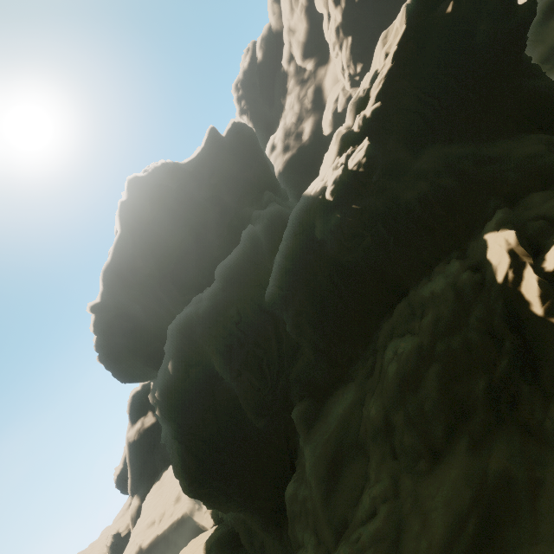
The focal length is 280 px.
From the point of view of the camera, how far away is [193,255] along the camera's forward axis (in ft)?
131

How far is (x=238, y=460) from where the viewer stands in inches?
918

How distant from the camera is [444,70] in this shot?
1770 cm

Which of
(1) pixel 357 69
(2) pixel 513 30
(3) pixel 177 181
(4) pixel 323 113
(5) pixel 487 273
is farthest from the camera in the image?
(4) pixel 323 113

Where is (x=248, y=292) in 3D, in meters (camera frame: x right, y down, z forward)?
(-2.62, 1.37, 25.03)

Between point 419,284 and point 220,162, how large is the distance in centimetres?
4063

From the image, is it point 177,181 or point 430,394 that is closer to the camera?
point 430,394

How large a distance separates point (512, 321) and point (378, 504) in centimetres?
968

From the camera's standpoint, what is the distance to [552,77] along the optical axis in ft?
97.3

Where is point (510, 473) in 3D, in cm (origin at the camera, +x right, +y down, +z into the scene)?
(803, 678, 954)

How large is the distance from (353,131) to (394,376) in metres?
16.7

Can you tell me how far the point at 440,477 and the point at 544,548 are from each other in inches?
123

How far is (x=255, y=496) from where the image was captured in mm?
22844

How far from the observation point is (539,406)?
9.71 metres

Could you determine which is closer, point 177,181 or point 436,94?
point 436,94

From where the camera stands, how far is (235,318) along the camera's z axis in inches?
889

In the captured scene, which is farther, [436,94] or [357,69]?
[357,69]

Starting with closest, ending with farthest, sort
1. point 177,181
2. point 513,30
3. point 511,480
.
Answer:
point 511,480
point 513,30
point 177,181

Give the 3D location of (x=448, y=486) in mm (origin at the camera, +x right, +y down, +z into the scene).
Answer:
(6523, 7969, 10516)

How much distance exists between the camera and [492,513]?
30.9 feet

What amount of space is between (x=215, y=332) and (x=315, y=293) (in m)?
8.68

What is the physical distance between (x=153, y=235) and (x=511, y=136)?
38.3m

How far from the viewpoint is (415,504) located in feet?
36.7
